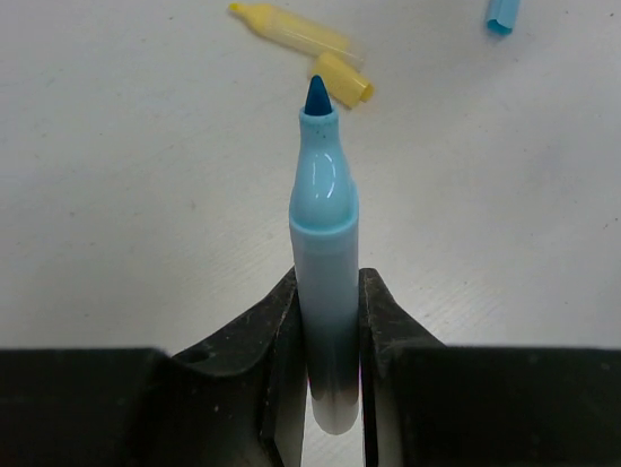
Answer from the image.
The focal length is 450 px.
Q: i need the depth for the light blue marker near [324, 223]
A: ~8.7cm
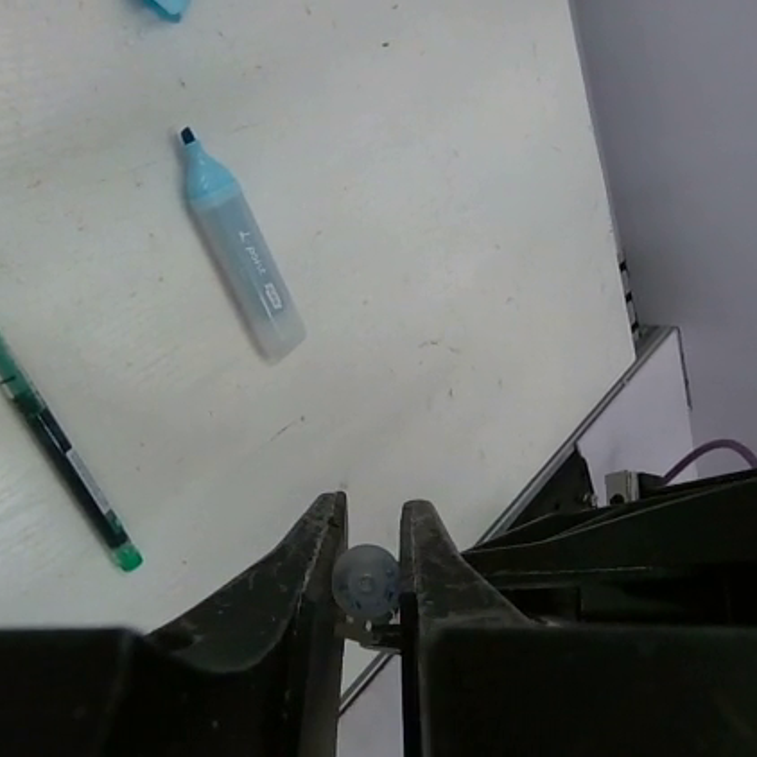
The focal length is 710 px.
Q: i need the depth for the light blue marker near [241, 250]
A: ~30.6cm
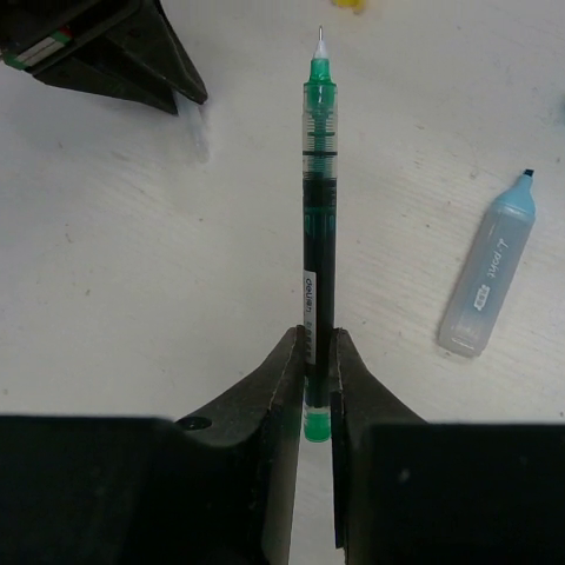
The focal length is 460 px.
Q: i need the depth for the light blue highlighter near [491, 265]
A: ~22.8cm
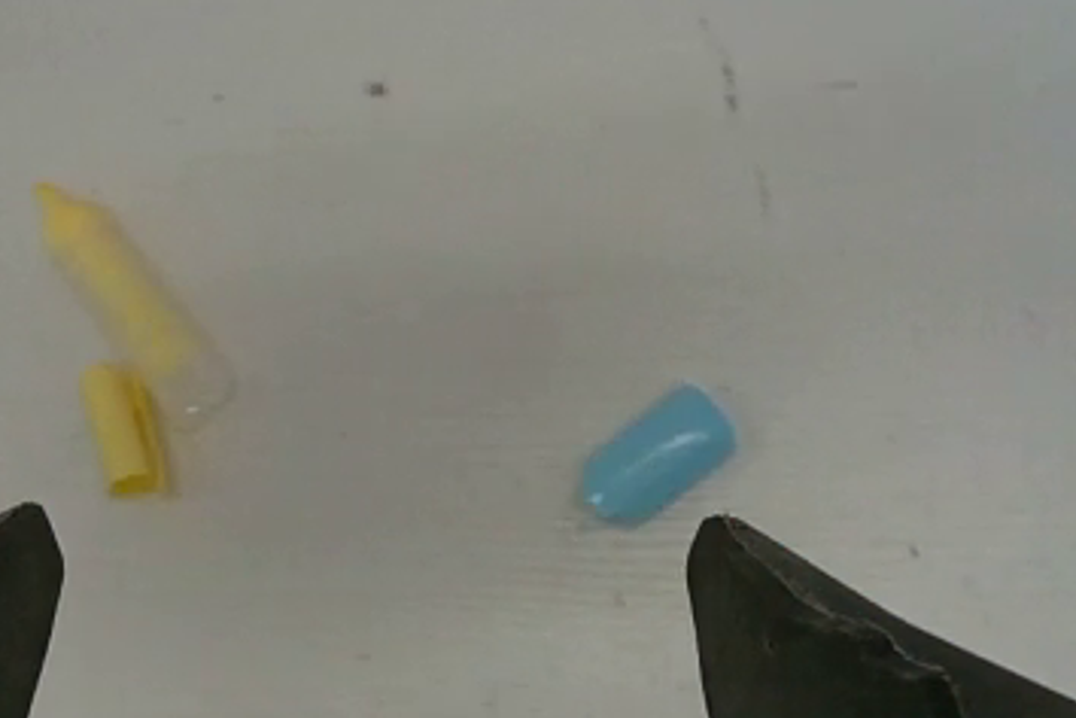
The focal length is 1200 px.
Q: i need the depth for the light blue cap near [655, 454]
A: ~33.4cm
